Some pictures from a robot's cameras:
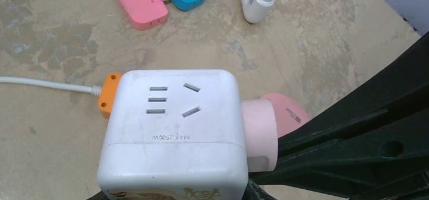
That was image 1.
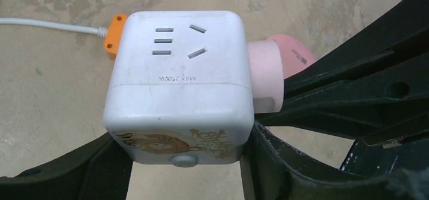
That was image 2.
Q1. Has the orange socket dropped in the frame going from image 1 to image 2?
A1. No

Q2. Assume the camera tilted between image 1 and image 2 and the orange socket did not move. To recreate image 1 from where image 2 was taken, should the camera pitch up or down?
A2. Up

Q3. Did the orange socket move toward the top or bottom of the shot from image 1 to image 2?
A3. Top

